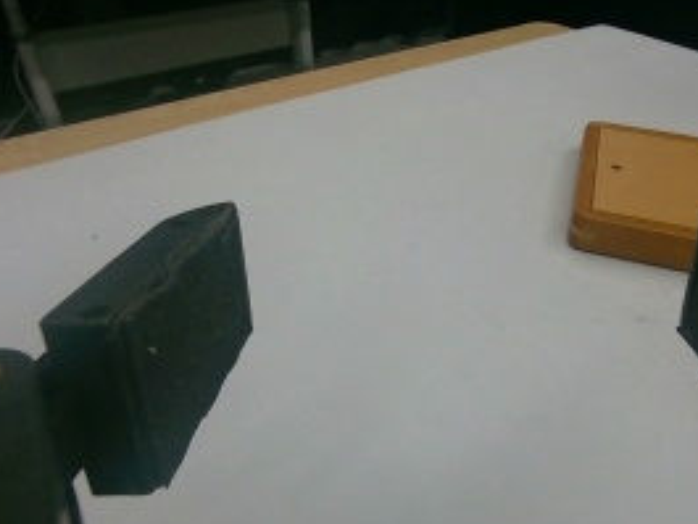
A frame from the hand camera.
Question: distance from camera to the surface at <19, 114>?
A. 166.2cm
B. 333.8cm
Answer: A

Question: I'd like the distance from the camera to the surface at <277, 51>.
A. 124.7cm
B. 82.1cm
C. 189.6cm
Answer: C

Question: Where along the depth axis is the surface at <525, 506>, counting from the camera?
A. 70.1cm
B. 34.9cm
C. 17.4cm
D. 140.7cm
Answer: C

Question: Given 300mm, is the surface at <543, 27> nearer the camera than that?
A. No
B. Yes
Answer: A

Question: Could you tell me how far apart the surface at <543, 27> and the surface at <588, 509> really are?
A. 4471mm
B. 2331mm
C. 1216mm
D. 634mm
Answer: D

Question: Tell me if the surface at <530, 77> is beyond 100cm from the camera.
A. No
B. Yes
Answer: A

